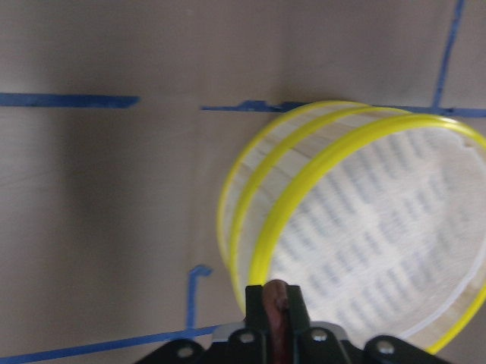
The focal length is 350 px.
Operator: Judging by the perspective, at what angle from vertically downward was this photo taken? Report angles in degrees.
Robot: 24°.
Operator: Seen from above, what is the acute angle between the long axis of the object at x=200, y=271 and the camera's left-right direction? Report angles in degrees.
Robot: 72°.
